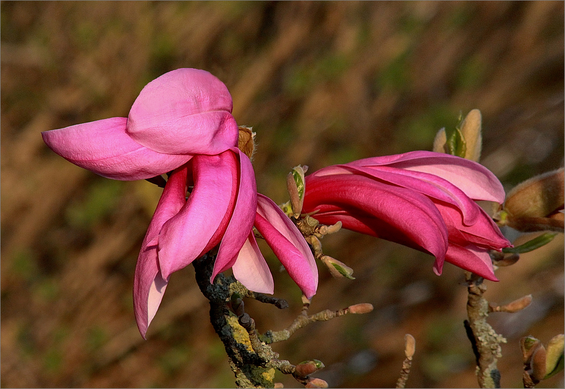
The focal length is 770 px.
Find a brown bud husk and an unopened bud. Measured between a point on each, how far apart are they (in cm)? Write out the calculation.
Brown bud husk: at (515, 305), depth ~ 49.2 cm
Unopened bud: at (472, 135), depth ~ 49.7 cm
Gap across the image ~ 11.2 cm
Depth gap = 49.7 - 49.2 = 0.5 cm
Total distance = sqrt(gap across the image**2 + depth gap**2) = sqrt(11.2**2 + 0.5**2) = 11.2 cm
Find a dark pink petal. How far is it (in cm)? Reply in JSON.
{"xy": [148, 252], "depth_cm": 37.9}
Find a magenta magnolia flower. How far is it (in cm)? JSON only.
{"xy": [200, 163], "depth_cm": 39.2}
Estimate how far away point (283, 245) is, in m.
0.393
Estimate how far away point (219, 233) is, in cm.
38.0
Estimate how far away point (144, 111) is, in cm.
37.6
